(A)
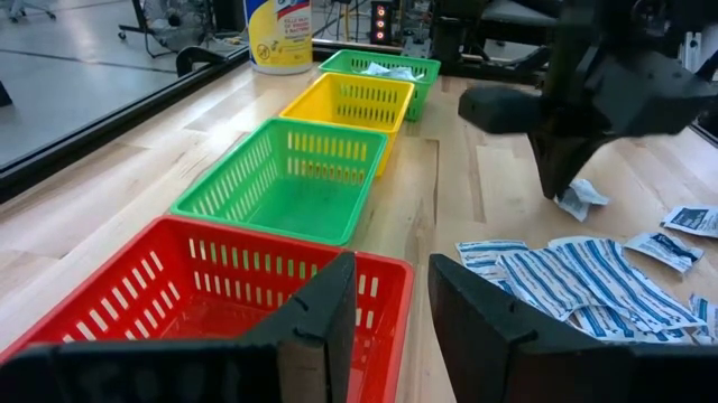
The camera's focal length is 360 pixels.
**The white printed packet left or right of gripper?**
right

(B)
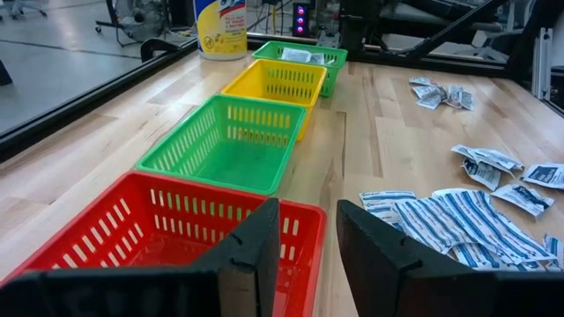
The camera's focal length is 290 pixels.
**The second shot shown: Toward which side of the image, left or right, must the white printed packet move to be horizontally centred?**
left

